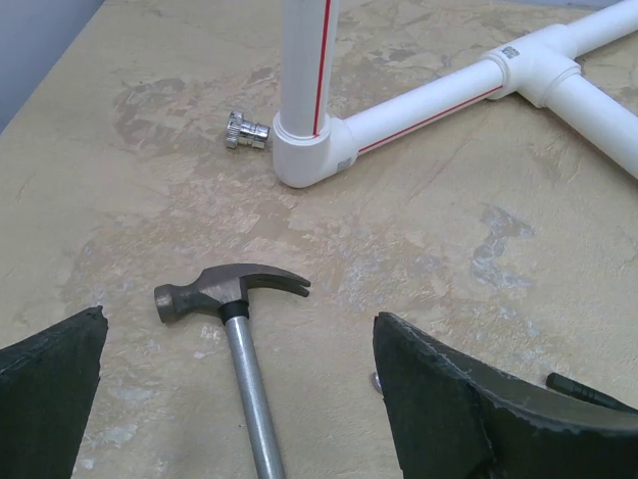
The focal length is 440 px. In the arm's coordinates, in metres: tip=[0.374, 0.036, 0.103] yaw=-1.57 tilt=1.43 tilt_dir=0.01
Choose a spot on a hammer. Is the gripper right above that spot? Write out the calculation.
Hammer: pixel (212, 295)
Spot straight below the gripper: (253, 382)
Offset right in the picture ≈ -0.022 m
Offset up in the picture ≈ 0.043 m
Picture right, in the arm's axes = (cos(yaw), sin(yaw)) = (cos(-1.57), sin(-1.57)) = (0.001, -1.000)
Picture up, in the arm's axes = (-sin(yaw), cos(yaw)) = (1.000, 0.001)
Move = offset right × picture right + offset up × picture up = -0.022 × (0.001, -1.000) + 0.043 × (1.000, 0.001) = (0.043, 0.022) m
Goal = tip + move = (0.374, 0.036) + (0.043, 0.022) = (0.417, 0.058) m
Length of the move = √(0.043² + 0.022²) = 0.048 m
Lined up (within 0.02 m)? 0.048 ≥ 0.02, so no
